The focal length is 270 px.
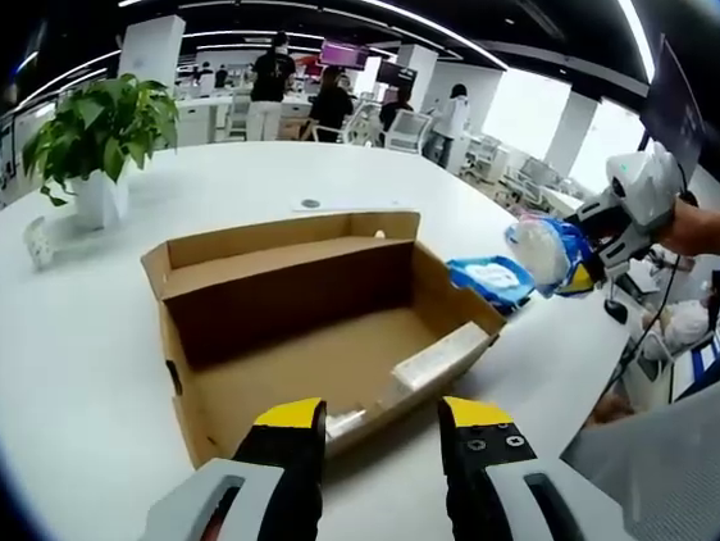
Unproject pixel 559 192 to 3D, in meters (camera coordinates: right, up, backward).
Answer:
(1.859, 0.770, -1.985)

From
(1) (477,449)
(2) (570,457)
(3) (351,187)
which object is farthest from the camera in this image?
(3) (351,187)

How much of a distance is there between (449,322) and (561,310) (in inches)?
12.85

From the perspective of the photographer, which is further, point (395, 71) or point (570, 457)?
point (395, 71)

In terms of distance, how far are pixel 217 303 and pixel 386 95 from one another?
3.970 metres

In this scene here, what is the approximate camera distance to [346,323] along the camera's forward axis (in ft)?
1.037

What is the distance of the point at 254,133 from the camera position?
2423mm

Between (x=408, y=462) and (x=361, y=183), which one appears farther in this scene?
(x=361, y=183)

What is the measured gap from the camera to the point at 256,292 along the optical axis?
0.779 feet

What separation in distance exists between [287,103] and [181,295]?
9.659 ft

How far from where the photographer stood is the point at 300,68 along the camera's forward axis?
4.596m

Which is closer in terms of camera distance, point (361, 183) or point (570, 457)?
point (570, 457)

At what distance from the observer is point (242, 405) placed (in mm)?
211

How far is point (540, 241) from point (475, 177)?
14.813ft

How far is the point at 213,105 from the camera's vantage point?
7.363ft

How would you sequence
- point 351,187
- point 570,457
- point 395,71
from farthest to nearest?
point 395,71, point 351,187, point 570,457

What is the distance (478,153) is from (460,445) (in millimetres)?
4792

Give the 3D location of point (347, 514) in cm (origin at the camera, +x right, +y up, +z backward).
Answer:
(-1.6, -19.6, -15.3)

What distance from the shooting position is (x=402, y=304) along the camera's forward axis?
0.359 meters

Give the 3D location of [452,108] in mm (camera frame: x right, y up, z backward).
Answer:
(1253, 2326, -3190)

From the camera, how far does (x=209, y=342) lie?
9.16 inches

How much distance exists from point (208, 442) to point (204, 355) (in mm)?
109

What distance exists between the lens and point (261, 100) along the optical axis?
7.250 feet
